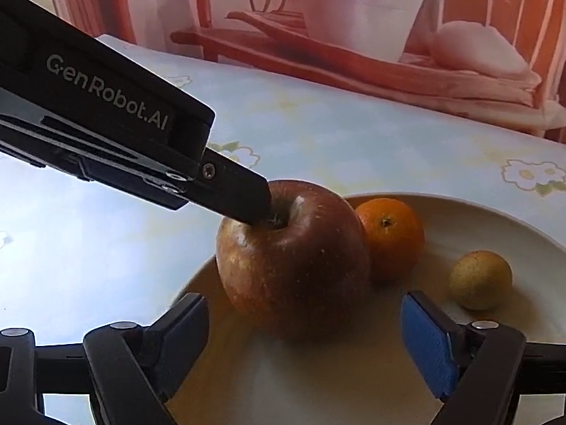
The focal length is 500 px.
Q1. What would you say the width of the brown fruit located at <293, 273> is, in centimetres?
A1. Looks like 5.9 centimetres.

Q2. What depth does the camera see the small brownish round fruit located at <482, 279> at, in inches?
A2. Around 8.0 inches.

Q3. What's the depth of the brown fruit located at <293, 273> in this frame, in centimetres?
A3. 17.8 centimetres.

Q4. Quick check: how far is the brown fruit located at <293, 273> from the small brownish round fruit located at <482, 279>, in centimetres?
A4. Best guess: 8.4 centimetres.

